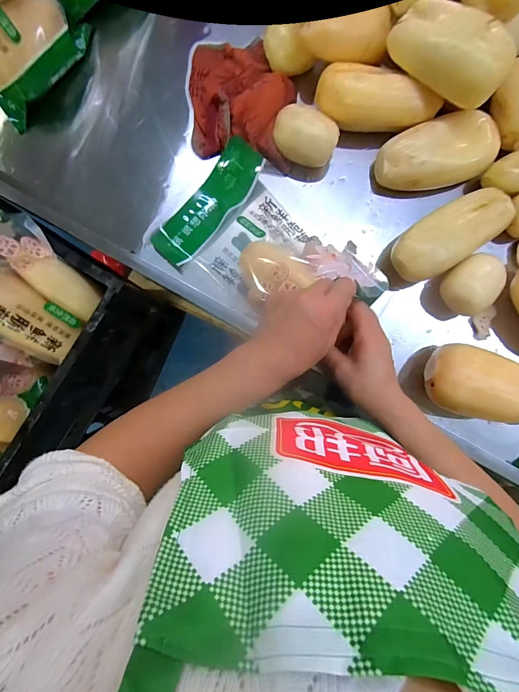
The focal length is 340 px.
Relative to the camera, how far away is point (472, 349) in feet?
1.428

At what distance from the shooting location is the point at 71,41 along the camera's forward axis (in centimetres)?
47.3

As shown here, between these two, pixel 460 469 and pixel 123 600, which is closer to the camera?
pixel 123 600

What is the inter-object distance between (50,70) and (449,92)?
0.534 metres

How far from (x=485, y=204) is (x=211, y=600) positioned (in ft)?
1.679

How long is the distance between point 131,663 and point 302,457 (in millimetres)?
133

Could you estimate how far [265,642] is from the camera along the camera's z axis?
128 millimetres

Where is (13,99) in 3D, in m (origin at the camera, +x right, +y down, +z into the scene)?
(-0.344, -0.345, 0.470)

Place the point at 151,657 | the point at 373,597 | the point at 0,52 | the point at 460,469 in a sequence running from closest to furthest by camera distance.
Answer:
the point at 151,657
the point at 373,597
the point at 460,469
the point at 0,52

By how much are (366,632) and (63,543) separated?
159 mm

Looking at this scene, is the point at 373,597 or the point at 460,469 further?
the point at 460,469

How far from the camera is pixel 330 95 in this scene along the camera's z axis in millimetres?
432

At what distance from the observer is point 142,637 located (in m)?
0.123

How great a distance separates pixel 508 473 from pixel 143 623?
53.1cm

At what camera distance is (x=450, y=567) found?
163mm

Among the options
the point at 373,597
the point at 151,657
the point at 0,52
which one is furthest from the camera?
the point at 0,52

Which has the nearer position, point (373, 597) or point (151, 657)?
point (151, 657)

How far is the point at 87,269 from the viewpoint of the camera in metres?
0.466

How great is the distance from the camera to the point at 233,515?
0.182m

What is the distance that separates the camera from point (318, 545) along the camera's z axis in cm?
16.1

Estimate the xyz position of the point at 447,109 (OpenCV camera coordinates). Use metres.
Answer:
(0.250, -0.314, 0.446)

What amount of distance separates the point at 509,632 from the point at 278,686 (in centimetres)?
10.0

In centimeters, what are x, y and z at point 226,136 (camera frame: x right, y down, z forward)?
(-4.6, -29.5, 47.4)
